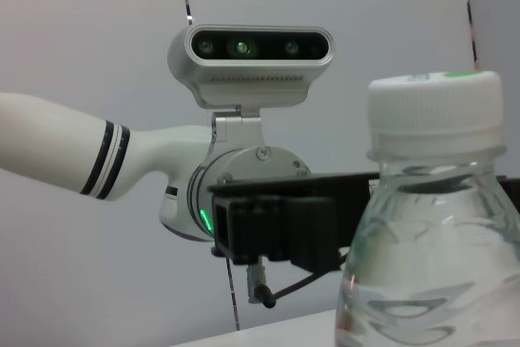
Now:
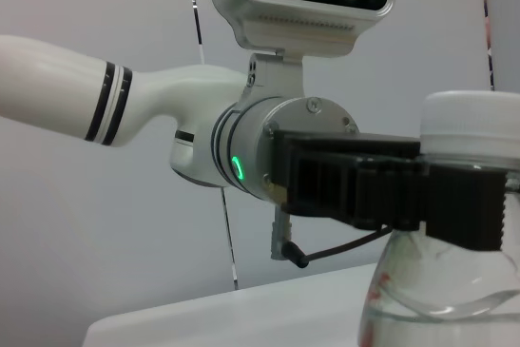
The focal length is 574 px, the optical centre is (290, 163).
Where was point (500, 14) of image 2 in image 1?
[488, 55]
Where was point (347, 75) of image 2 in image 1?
[343, 115]
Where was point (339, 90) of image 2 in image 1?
[336, 129]
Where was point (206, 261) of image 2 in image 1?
[208, 301]
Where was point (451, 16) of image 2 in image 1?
[441, 57]
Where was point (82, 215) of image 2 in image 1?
[84, 257]
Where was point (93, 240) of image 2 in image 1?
[95, 282]
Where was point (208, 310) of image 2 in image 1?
out of view
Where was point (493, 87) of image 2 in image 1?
hidden
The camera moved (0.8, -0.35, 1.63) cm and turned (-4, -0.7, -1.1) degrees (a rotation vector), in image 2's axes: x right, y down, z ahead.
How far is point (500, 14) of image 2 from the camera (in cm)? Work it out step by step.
In image 1: (488, 55)
Lens distortion: small
With the camera's turn undone = (488, 55) rotated by (4, 0.7, 1.1) degrees = (502, 16)
Parallax in x = 502 - 500 = 2 px, too small to triangulate
Depth ≈ 80.3 cm
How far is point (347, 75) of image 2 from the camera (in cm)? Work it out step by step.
In image 1: (343, 115)
Lens distortion: small
With the camera's turn undone = (343, 115) rotated by (4, 0.7, 1.1) degrees = (352, 75)
Parallax in x = 352 - 347 = 5 px, too small to triangulate
Depth ≈ 81.7 cm
